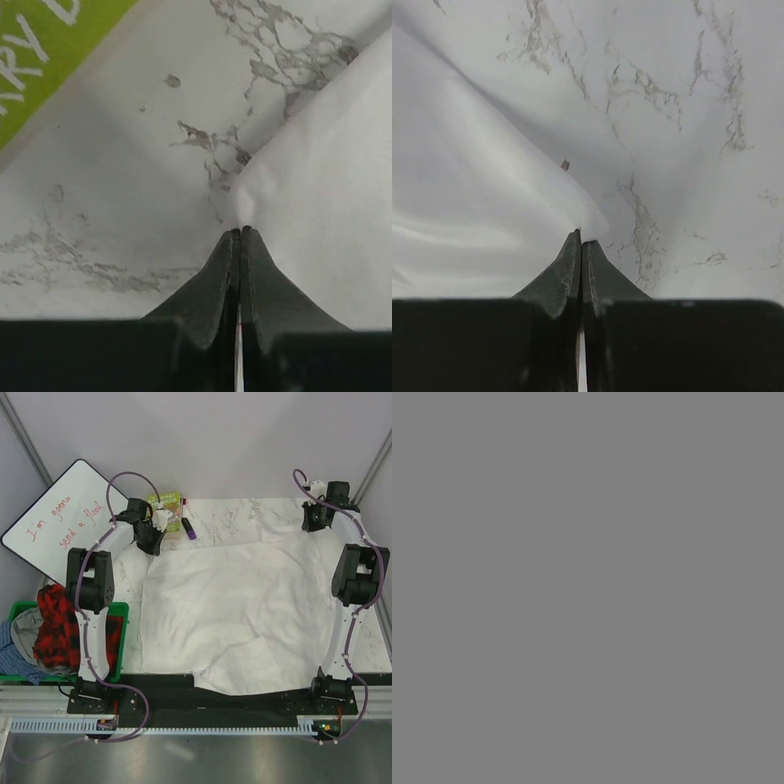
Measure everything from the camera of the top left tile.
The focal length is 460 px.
**Sideways adjustment for the book at (6, 30) in centimetres? No need to be exact. Answer in a sentence.**
The left/right gap between the gripper fingers and the book at (6, 30) measures 5 centimeters to the left.

**Give me the depth of the book at (6, 30). [centimetres] No need to be exact. Answer in a sentence.**
Along the camera's viewing axis, the book at (6, 30) is 9 centimeters out.

